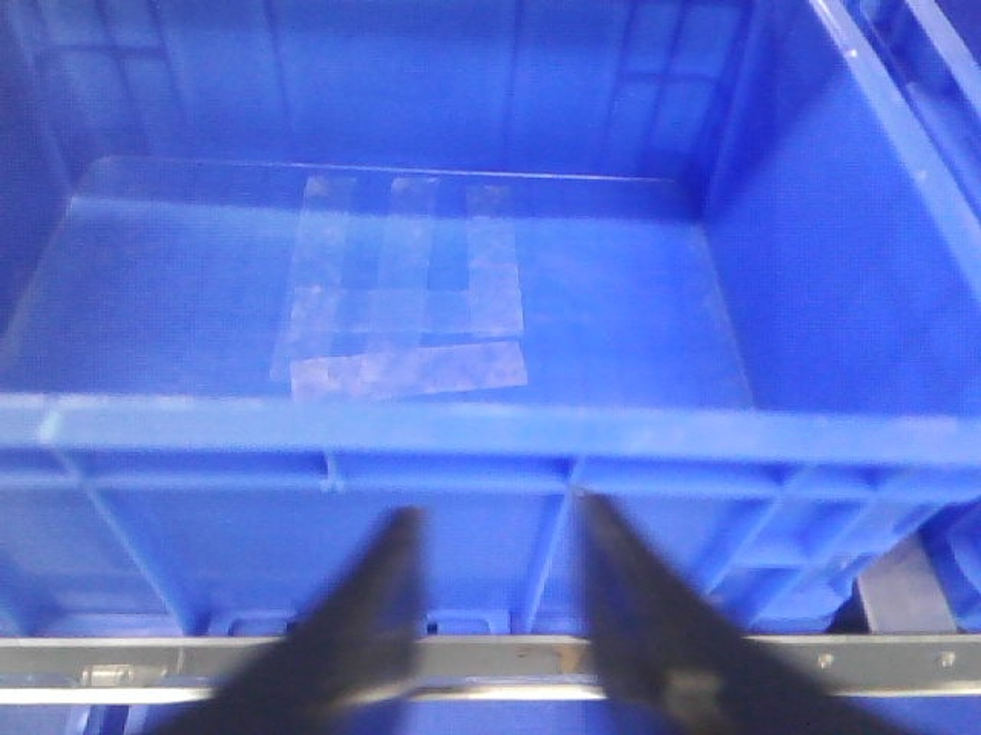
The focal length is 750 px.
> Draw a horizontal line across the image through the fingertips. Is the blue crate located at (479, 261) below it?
Nope.
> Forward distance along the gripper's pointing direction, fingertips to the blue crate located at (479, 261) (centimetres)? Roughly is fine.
Roughly 33 centimetres.
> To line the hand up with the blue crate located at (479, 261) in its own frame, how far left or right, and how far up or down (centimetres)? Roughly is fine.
Left: 1 centimetre / down: 3 centimetres.
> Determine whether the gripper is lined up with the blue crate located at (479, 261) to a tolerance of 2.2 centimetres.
nope
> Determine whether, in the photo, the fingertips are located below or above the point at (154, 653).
In the photo, the fingertips are above the point at (154, 653).
